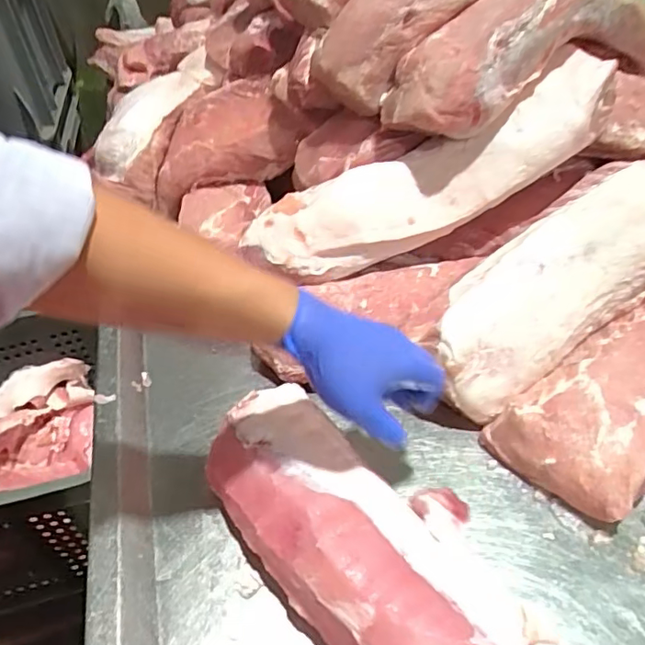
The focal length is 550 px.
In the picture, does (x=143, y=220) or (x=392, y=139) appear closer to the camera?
(x=143, y=220)

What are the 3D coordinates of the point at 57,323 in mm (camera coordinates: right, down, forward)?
(-418, 2, 871)

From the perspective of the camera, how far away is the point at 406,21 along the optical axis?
612mm

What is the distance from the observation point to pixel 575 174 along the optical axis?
2.201ft

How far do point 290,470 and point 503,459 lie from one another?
0.218 m

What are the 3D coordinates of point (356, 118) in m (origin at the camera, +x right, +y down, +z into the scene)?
(0.043, -0.254, 0.690)

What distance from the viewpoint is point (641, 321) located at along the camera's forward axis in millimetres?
593

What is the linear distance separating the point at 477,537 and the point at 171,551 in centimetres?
26.9

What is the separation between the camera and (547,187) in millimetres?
656

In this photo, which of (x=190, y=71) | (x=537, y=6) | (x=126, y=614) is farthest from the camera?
(x=190, y=71)

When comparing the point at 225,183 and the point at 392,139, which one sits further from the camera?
the point at 225,183

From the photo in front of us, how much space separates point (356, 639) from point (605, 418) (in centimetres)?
29.8

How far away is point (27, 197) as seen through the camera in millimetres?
307

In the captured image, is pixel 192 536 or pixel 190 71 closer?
pixel 192 536

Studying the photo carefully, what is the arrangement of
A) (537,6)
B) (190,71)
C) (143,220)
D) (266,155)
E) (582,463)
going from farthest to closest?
(190,71)
(266,155)
(537,6)
(582,463)
(143,220)

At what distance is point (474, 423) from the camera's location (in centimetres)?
56.4

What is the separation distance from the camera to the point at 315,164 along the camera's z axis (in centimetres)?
69.3

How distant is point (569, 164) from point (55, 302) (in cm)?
60.4

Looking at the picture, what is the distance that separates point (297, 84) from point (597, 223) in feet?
1.267

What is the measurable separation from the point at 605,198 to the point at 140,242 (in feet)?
1.646

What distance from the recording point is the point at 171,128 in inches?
33.03

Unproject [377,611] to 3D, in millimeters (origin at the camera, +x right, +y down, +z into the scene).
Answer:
(37, 194, 371)

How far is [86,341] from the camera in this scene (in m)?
0.911
